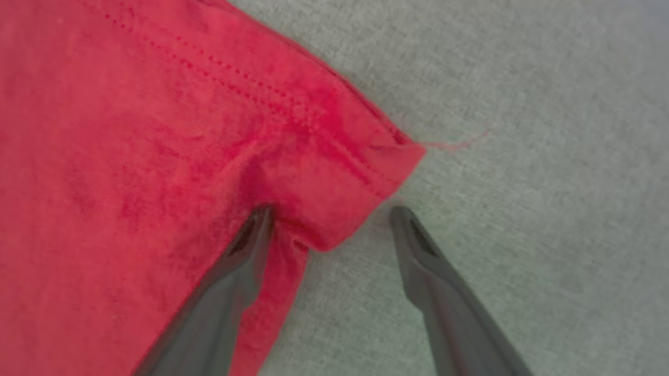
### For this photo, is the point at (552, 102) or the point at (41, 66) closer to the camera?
point at (41, 66)

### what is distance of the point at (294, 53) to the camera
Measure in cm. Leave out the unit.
8.2

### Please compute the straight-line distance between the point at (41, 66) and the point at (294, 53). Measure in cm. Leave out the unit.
6.9

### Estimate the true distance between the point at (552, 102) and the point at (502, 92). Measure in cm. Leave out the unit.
1.9

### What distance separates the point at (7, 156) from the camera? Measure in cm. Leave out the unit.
8.3

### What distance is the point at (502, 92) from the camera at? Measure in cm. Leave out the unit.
9.5

